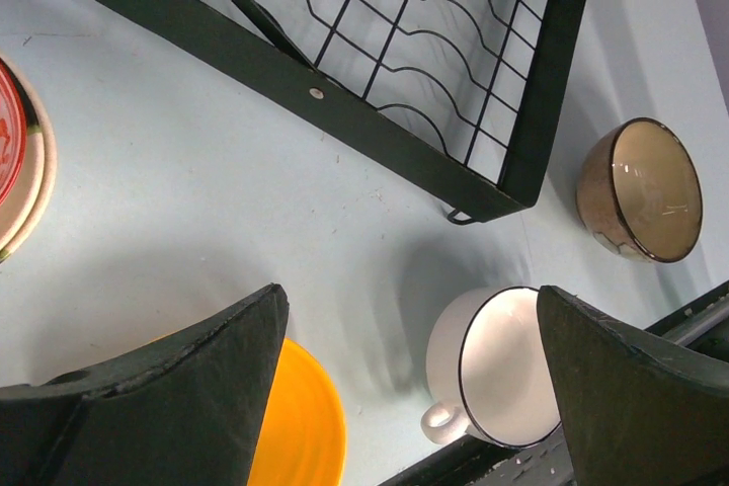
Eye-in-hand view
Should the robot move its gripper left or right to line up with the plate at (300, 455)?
left
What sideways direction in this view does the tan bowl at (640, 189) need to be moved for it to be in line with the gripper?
left
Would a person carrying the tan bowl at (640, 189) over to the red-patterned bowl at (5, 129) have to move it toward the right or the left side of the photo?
left
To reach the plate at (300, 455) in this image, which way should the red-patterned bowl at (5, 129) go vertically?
down
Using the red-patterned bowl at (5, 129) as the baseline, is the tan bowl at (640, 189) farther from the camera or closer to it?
farther
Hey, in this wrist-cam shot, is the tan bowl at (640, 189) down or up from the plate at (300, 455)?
up
